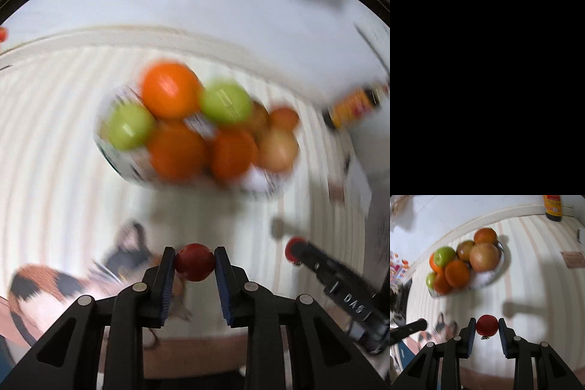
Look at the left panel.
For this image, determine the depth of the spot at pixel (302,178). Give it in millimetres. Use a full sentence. In this image, the depth of the spot at pixel (302,178) is roughly 286 mm.
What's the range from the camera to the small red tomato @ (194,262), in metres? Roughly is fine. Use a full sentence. The small red tomato @ (194,262) is at a depth of 0.10 m.
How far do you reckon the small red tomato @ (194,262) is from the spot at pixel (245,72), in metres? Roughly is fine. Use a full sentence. The 3D distance between the small red tomato @ (194,262) and the spot at pixel (245,72) comes to 0.38 m.
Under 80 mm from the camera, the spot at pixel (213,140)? No
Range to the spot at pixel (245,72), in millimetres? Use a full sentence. Seen from the camera, the spot at pixel (245,72) lies at a depth of 310 mm.
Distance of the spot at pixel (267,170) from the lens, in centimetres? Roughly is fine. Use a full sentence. Measured from the camera, the spot at pixel (267,170) is 21 cm away.
